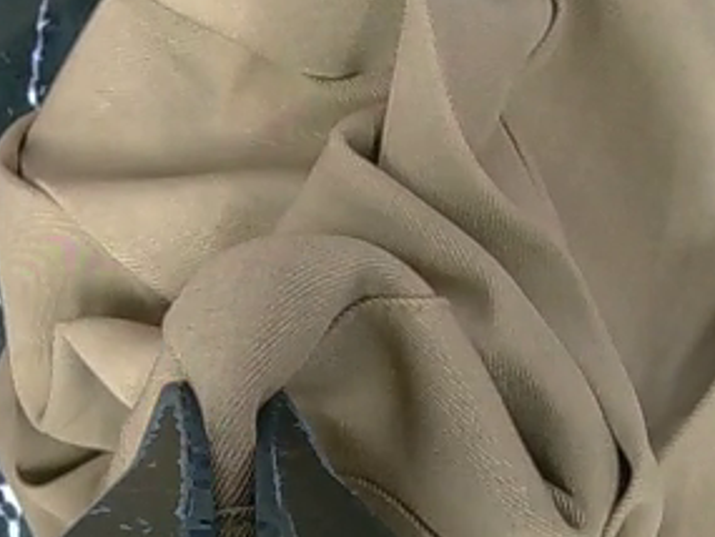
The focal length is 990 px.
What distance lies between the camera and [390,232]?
0.170 m

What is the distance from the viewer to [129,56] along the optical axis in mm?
201

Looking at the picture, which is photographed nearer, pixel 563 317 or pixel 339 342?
pixel 339 342

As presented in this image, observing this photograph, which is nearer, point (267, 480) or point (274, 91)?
point (267, 480)

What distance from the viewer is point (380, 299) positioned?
13.3cm

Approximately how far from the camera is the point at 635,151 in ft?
0.742

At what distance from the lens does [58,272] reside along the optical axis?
20.4 centimetres

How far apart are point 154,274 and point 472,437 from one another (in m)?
0.084

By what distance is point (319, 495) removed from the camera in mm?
100

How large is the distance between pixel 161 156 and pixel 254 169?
0.071 ft

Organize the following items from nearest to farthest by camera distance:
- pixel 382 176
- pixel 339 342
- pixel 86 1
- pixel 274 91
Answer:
pixel 339 342 → pixel 382 176 → pixel 274 91 → pixel 86 1

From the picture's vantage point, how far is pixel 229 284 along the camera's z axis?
0.124m

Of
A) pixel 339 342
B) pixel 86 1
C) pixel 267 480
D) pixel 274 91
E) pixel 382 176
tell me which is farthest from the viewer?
pixel 86 1

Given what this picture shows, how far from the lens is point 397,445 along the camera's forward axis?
0.133 meters

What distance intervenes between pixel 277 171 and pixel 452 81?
39 millimetres

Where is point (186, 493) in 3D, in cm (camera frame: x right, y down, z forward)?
(-1.8, 2.3, 10.1)

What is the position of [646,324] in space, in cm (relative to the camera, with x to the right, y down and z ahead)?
(6.4, 1.3, 22.6)

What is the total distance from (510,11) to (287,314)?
0.366ft

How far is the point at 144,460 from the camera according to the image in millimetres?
109

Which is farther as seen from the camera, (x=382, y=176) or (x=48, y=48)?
(x=48, y=48)

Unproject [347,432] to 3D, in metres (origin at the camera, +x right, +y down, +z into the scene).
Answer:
(-0.002, 0.022, 0.132)

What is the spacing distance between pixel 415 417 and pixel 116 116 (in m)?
0.106
